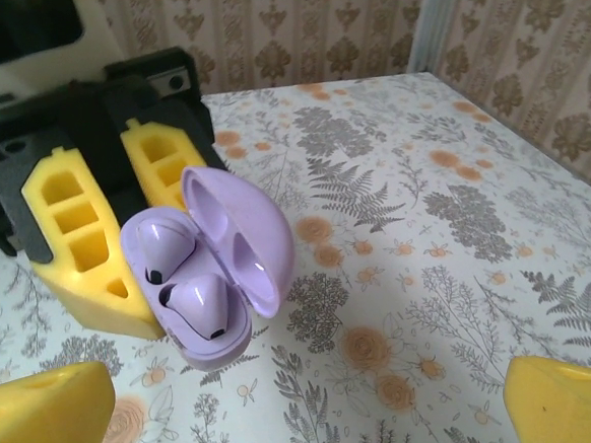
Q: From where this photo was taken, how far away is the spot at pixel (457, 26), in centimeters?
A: about 74.3 cm
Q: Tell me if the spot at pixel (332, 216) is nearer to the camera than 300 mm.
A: no
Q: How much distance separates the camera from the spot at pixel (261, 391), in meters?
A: about 0.297 m
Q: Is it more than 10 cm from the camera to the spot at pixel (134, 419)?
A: yes
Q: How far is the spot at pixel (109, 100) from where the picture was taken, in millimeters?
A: about 142 mm
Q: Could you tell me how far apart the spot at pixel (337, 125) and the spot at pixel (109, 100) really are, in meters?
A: about 0.491 m
